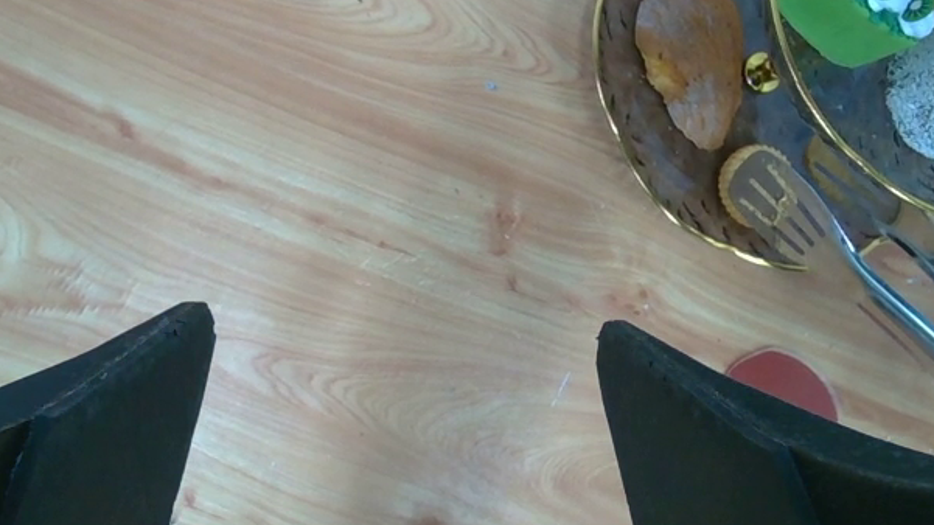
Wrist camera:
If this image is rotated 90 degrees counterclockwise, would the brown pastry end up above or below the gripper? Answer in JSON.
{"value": "above"}
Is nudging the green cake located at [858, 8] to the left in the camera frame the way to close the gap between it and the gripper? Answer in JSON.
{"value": "yes"}
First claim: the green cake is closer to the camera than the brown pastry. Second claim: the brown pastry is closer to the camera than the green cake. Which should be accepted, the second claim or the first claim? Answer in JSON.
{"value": "the first claim"}
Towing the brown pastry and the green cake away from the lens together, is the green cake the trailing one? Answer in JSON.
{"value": "yes"}
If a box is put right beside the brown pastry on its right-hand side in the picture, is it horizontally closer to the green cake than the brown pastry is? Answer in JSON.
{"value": "yes"}
